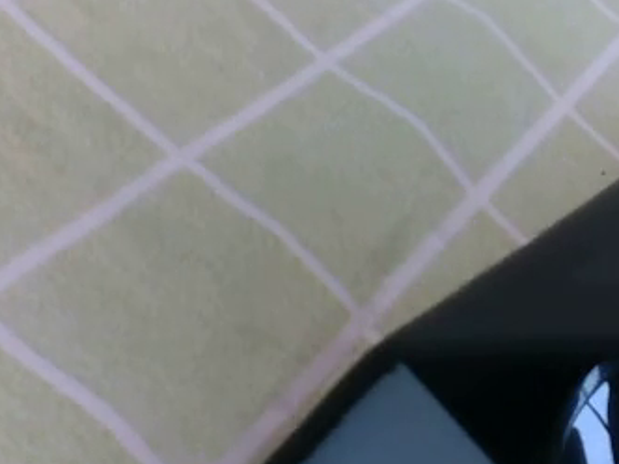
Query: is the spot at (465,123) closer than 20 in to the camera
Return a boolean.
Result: true
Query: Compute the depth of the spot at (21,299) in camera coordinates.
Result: roughly 6.0 in
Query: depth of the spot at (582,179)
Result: roughly 9.2 in
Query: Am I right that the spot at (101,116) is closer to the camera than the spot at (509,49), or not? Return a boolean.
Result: true
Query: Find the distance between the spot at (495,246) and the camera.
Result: roughly 8.2 in
